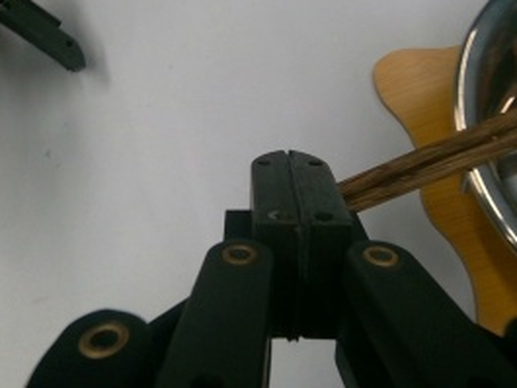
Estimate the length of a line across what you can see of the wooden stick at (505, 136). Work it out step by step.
Actual span ~ 1.1 cm
Edge pixels: (497, 117), (511, 151)
Span in pixels = sqrt((511 - 497)**2 + (151 - 117)**2) = 37 px
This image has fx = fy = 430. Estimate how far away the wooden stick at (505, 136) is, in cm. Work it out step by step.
Depth = focal length * actual span / span in pixels = 430 * 1.1 / 37 = 12.8 cm
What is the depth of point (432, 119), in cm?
17.9
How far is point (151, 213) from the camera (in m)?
0.183
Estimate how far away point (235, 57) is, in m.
0.201
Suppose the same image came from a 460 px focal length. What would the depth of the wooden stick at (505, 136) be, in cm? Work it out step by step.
Depth = focal length * actual span / span in pixels = 460 * 1.1 / 37 = 13.7 cm
